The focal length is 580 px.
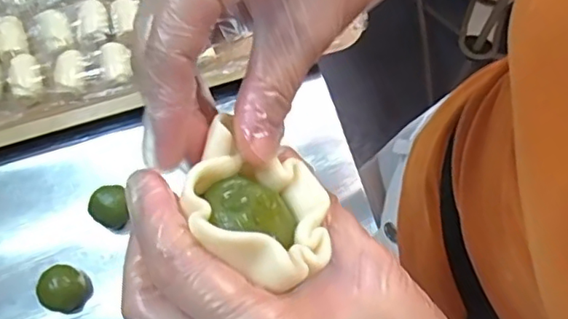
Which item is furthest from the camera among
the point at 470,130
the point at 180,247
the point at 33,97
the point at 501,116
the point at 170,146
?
the point at 33,97

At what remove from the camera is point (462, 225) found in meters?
0.358

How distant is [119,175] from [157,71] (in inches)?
36.09

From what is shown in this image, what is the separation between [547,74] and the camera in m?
0.244

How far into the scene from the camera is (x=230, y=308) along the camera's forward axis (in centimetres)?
16.5

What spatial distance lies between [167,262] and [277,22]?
3.43 inches

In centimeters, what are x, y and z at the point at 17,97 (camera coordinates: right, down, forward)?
(-27.0, -6.2, 58.4)

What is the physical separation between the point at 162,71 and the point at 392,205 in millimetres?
309

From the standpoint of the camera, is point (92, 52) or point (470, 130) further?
point (92, 52)

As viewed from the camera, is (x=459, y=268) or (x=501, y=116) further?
(x=459, y=268)

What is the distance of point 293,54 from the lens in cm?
19.8

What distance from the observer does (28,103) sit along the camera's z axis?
58.7 centimetres

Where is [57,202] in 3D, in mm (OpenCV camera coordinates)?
(-402, 77, 1020)

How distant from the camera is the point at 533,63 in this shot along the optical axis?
256 mm

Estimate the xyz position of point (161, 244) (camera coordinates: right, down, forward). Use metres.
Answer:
(-0.036, 0.025, 0.170)

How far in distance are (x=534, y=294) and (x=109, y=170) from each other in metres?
0.872

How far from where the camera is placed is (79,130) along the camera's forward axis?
581mm

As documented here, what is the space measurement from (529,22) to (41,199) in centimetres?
92.3

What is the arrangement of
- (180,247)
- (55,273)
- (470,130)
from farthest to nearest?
(55,273), (470,130), (180,247)

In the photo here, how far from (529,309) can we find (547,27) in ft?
0.501

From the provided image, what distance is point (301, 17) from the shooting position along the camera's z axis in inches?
7.73

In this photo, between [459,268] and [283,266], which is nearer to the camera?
[283,266]

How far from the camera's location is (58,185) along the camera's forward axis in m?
1.001
